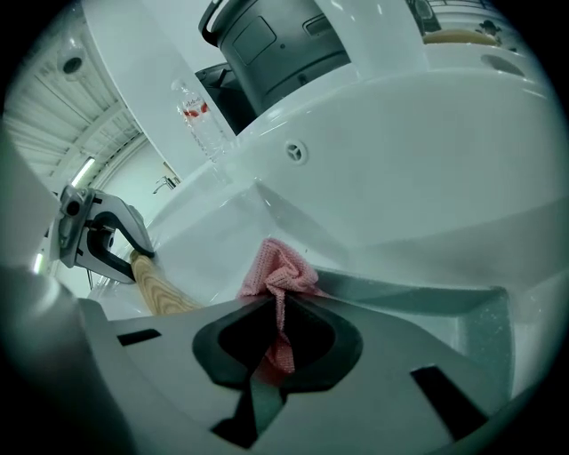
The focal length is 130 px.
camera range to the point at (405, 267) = 94mm
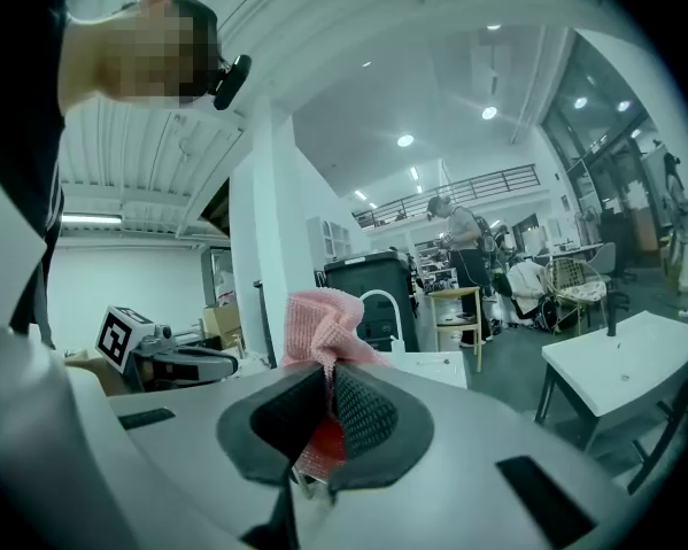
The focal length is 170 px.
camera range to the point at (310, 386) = 83mm
